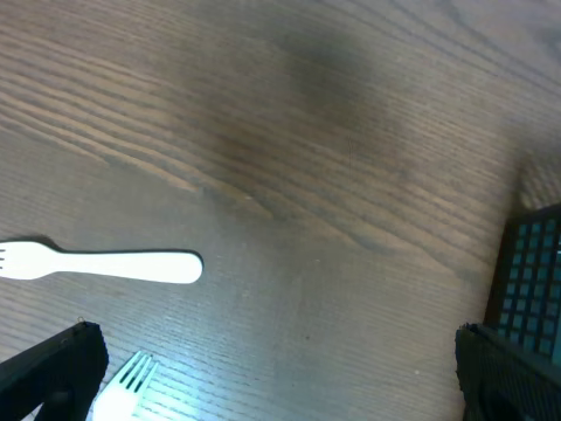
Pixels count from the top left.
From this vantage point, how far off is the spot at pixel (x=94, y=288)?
27.8 cm.
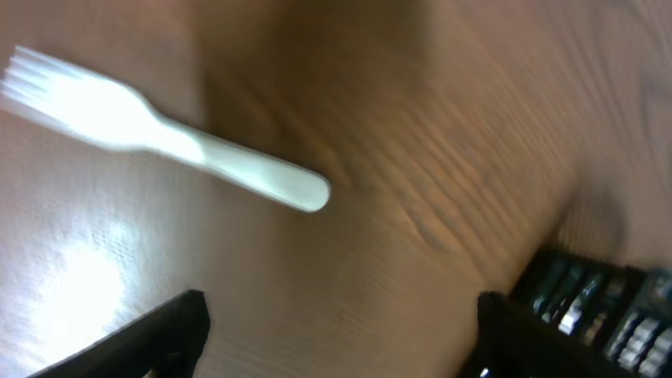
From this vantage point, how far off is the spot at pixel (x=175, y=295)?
19.7 cm.
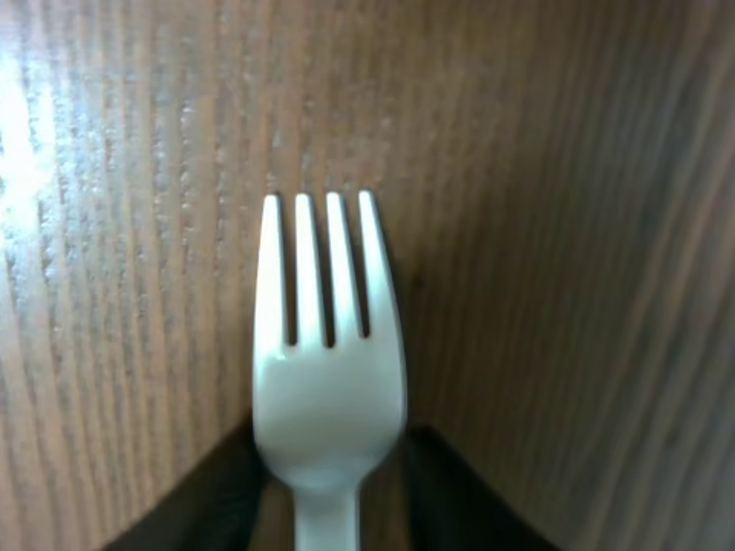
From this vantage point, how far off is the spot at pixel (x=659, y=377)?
11.7 cm.
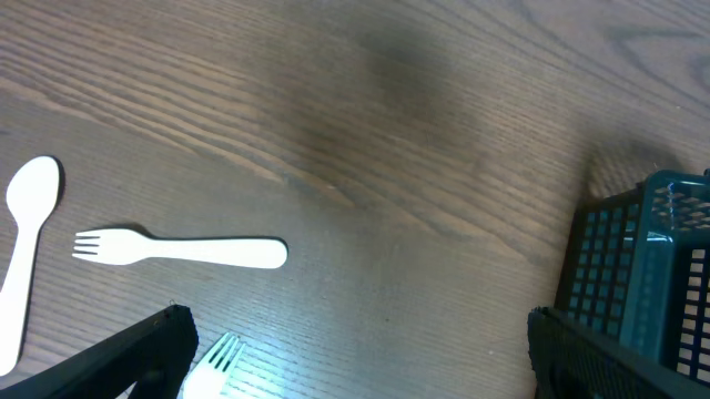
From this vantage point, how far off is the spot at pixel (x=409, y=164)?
31.5 cm.
